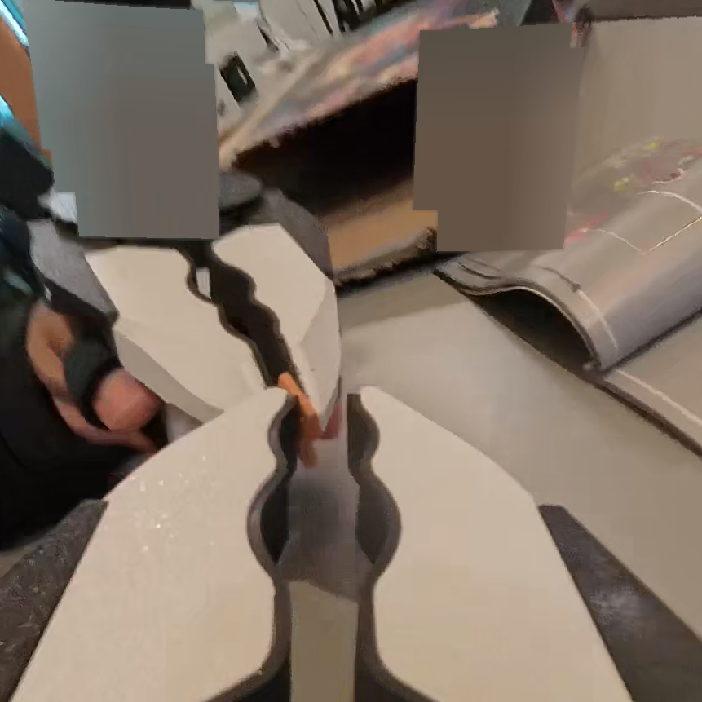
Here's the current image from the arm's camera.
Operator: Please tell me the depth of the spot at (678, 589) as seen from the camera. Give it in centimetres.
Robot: 17.1
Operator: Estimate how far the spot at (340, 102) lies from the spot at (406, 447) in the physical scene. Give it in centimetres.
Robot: 40.0
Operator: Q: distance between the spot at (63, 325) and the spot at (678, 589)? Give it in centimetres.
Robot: 21.5
